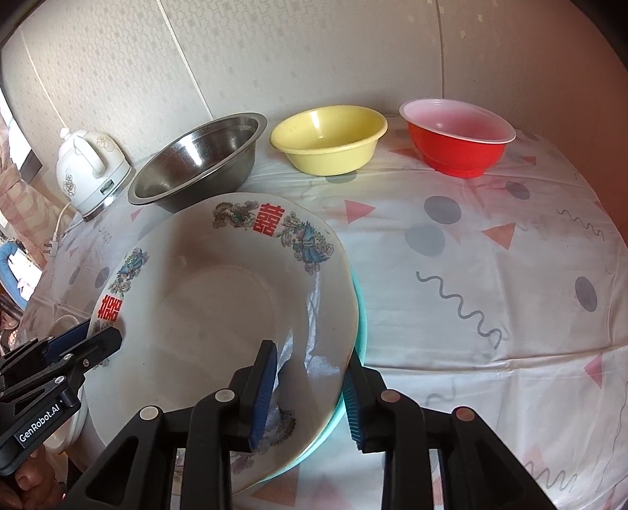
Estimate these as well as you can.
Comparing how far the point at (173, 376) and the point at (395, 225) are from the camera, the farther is the point at (395, 225).
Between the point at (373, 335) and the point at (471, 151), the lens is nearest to the point at (373, 335).
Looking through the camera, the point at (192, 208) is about 19.1 cm away.
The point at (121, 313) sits 15.4 cm from the camera.
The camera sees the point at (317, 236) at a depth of 14.3 cm.
